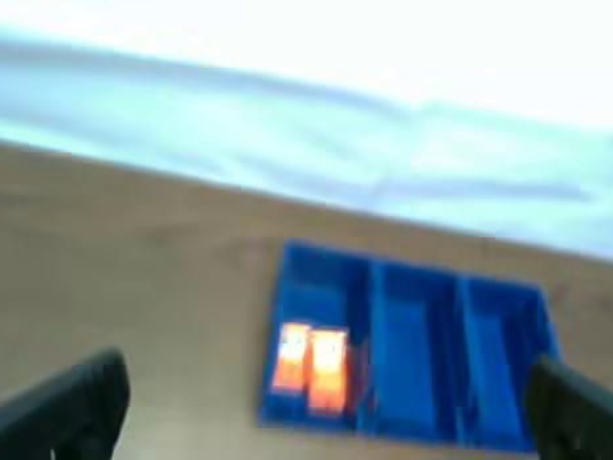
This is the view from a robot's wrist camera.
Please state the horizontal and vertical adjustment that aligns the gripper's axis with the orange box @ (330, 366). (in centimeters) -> left: 0.2 centimetres; down: 23.6 centimetres
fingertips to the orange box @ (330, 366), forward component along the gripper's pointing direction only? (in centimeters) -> 23.8 centimetres
